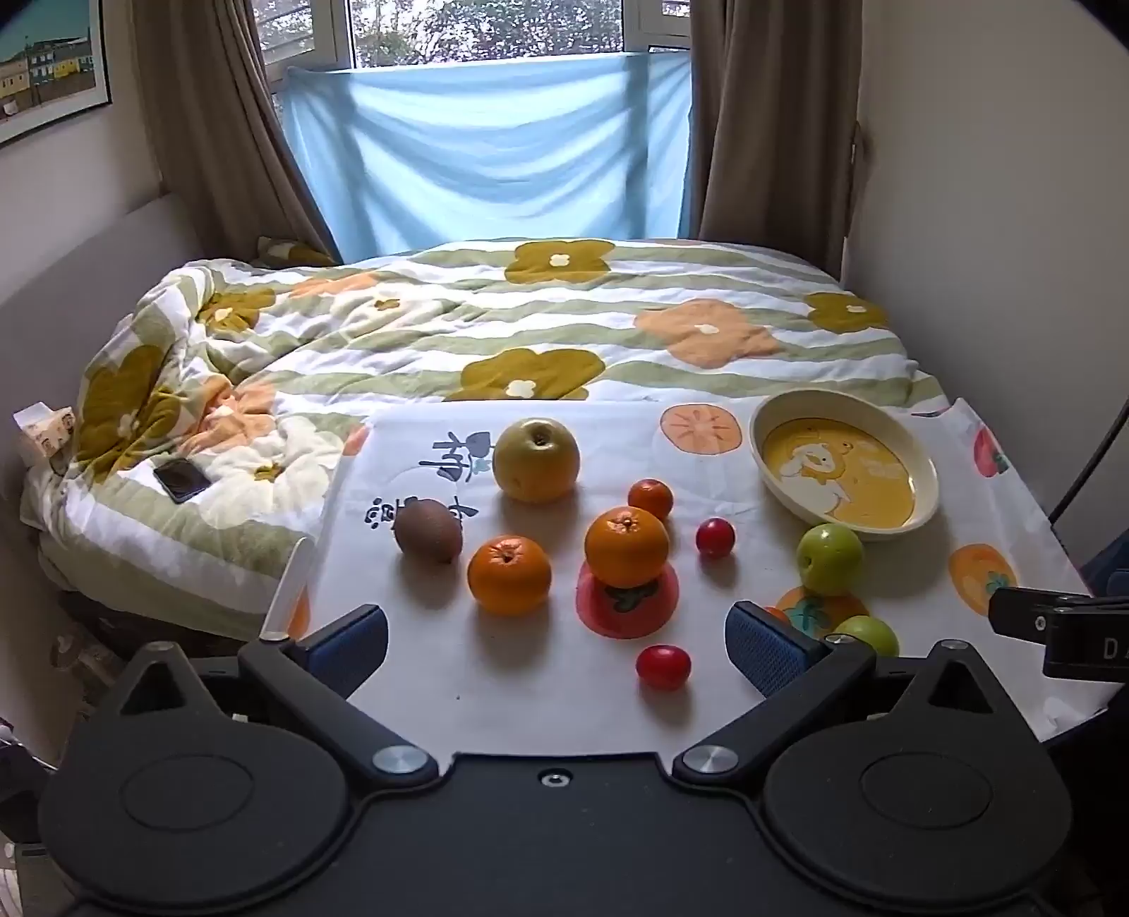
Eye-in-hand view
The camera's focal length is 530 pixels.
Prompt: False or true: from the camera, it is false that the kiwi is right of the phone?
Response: false

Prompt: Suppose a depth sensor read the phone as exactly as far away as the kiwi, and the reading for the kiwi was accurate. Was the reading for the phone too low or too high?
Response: too low

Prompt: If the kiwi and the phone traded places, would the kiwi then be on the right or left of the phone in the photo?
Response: left

